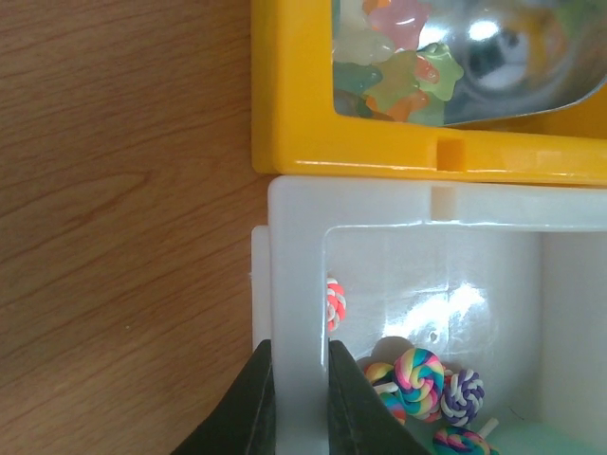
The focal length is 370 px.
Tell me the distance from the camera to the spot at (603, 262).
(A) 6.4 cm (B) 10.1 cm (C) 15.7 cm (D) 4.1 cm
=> (C) 15.7 cm
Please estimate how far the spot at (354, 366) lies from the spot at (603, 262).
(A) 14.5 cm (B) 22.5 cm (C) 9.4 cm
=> (A) 14.5 cm
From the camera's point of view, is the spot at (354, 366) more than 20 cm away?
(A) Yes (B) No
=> (B) No
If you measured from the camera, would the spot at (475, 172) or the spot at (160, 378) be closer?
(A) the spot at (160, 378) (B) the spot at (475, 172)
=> (B) the spot at (475, 172)
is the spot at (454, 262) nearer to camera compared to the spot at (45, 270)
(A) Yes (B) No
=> (B) No
